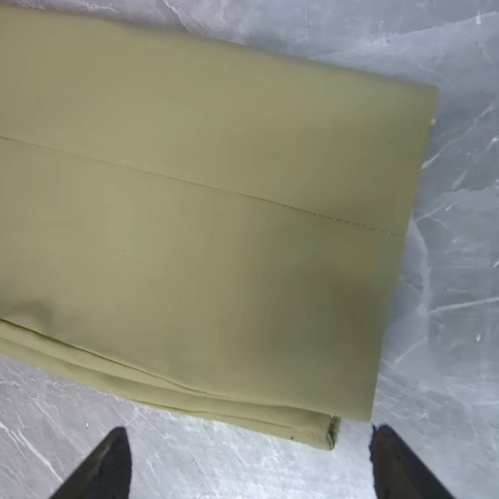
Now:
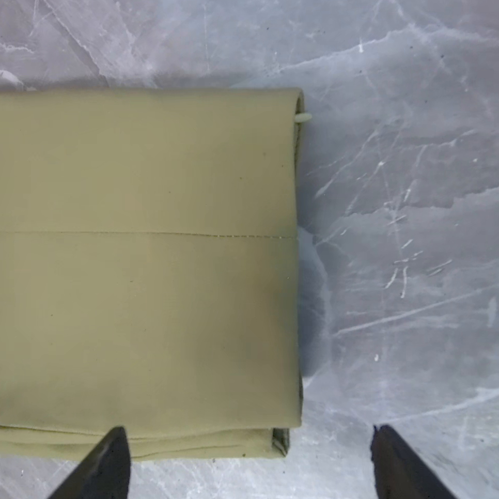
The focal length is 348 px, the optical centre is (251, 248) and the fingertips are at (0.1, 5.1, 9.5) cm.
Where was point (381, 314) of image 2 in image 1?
[487, 293]
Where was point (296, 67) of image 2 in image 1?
[404, 37]
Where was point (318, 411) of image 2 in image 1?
[410, 387]
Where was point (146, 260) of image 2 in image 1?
[236, 223]
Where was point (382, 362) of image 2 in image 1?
[485, 342]
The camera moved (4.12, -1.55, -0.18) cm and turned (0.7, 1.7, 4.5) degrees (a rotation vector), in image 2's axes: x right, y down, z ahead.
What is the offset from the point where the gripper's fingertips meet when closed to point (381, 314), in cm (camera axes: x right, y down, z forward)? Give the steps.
In image 1: (487, 293)
Lens distortion: small
With the camera's turn undone = (487, 293) rotated by (-0.7, -1.7, -4.5) degrees = (475, 278)
Disparity in x = 475 − 381 = 94 px
Pixels from centre = 475 − 251 = 224 px
Depth = (focal length × move right − pixels from centre × move ahead) / disparity = (348 × 4.12 − 224 × (-0.18)) / 94 = (1433.76 − (-40.32)) / 94 = 1474.08 / 94 = 15.7 cm
Right of the camera ≈ 5.8 cm
Down from the camera ≈ 2.7 cm
From the fingertips = (right, down, depth) − fingertips = (5.8, 2.7, 15.7) − (0.1, 5.1, 9.5) = (5.7, -2.4, 6.2) cm
Between the fingers? no
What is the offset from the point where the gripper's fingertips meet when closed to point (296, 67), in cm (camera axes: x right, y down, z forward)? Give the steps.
In image 1: (404, 37)
Lens distortion: small
With the camera's turn undone = (404, 37) rotated by (-0.7, -1.7, -4.5) degrees = (374, 34)
Disparity in x = 374 − 296 = 78 px
Pixels from centre = 374 − 251 = 123 px
Depth = (focal length × move right − pixels from centre × move ahead) / disparity = (348 × 4.12 − 123 × (-0.18)) / 78 = (1433.76 − (-22.14)) / 78 = 1455.9 / 78 = 18.7 cm
Right of the camera ≈ 2.4 cm
Down from the camera ≈ -9.0 cm
From the fingertips = (right, down, depth) − fingertips = (2.4, -9.0, 18.7) − (0.1, 5.1, 9.5) = (2.3, -14.1, 9.2) cm
Between the fingers? no
